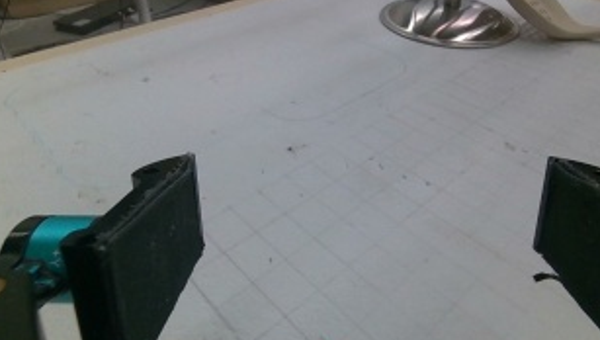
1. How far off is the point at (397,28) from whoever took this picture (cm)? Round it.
42 cm
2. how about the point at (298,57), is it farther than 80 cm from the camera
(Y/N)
N
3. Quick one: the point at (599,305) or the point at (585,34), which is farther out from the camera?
The point at (585,34)
